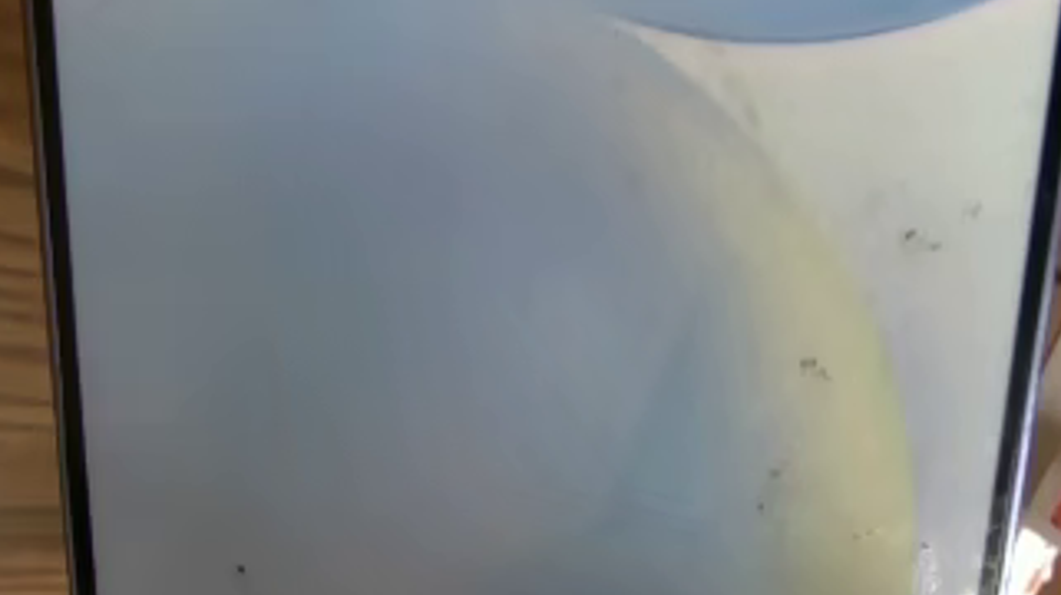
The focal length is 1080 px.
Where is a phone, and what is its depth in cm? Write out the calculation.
Location: (553, 150)
Edges: (64, 449), (1022, 449)
Size in pixels = 1022 - 64 = 958 px
Physical size ≈ 7.1 cm
Depth = focal length · physical size / size in pixels = 1080 · 7.1 / 958 = 8.0 cm
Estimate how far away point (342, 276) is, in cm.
7.5
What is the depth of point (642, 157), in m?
0.075
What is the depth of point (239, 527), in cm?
7.9
